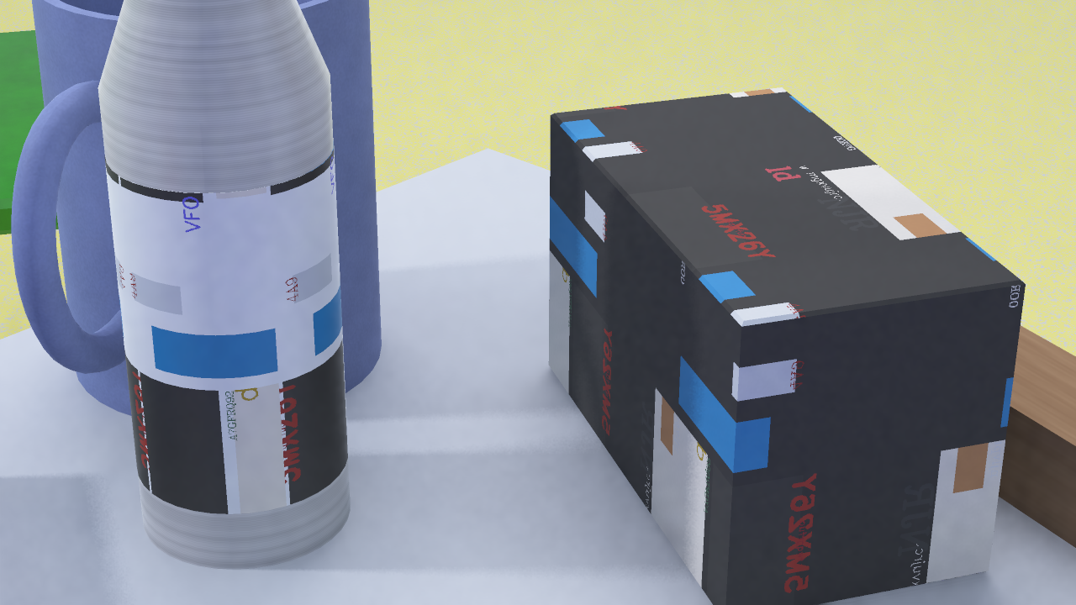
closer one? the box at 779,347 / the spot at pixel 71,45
The box at 779,347 is nearer.
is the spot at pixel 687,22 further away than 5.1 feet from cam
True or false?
True.
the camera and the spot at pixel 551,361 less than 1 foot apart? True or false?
False.
